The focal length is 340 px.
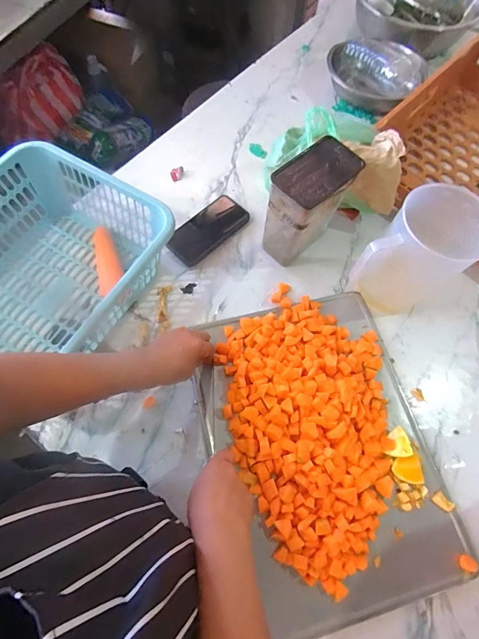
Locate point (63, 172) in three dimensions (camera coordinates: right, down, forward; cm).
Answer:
(-31.0, -26.0, 60.6)

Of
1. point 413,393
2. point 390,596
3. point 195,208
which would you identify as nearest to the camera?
point 390,596

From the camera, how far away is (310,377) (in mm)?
537

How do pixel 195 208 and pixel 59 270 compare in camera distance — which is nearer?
pixel 59 270

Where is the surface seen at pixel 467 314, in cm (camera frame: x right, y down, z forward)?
(40.1, -0.9, 59.9)

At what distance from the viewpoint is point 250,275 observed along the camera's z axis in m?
0.642

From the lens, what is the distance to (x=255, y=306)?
24.31 inches

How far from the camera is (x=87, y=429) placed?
53.5cm

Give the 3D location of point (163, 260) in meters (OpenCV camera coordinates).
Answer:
(-0.143, -0.111, 0.650)

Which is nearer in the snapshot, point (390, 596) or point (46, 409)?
point (46, 409)

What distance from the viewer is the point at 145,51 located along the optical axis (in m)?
1.517

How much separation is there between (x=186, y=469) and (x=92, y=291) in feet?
1.145

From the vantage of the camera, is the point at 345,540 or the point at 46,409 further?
the point at 345,540

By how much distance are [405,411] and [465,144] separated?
2.151 ft

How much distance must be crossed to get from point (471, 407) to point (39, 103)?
5.566ft

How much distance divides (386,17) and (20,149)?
3.319 feet

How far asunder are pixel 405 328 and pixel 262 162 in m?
0.479

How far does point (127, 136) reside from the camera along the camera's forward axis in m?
1.431

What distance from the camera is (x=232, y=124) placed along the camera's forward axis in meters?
0.772

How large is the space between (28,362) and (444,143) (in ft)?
3.035

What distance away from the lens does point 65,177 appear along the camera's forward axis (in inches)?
24.52

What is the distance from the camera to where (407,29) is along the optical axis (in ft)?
3.052

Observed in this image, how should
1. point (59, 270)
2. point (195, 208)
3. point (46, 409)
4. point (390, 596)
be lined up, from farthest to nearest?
point (195, 208) > point (59, 270) > point (390, 596) > point (46, 409)
